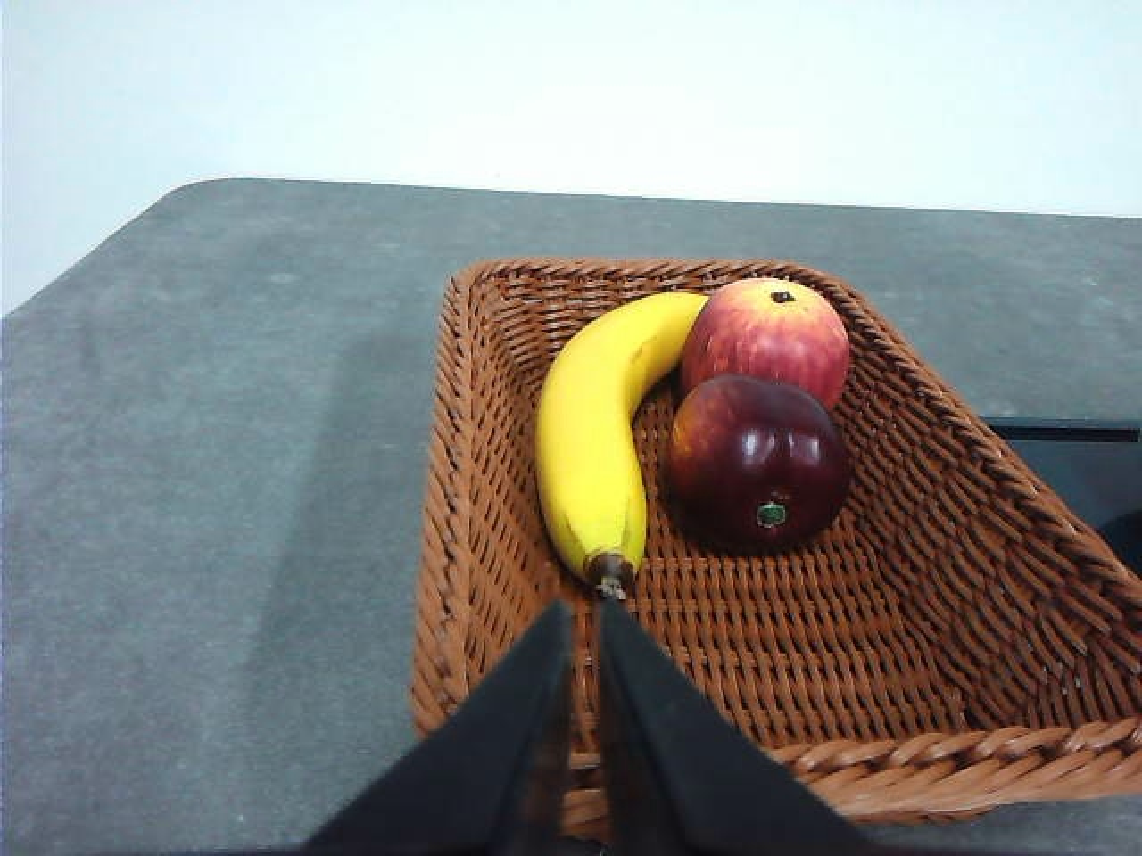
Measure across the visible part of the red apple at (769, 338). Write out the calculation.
True span ≈ 6.6 cm
Edge pixels: (690, 330), (850, 348)
Span in pixels = sqrt((850 - 690)^2 + (348 - 330)^2) = 161 px
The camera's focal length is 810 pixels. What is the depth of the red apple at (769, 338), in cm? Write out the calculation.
Depth = focal length * true span / span in pixels = 810 * 6.6 / 161 = 33.2 cm
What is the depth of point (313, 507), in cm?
32.4
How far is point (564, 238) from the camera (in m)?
0.613
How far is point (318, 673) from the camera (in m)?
0.255
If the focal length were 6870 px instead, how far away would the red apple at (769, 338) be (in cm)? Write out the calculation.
Depth = focal length * true span / span in pixels = 6870 * 6.6 / 161 = 281.6 cm
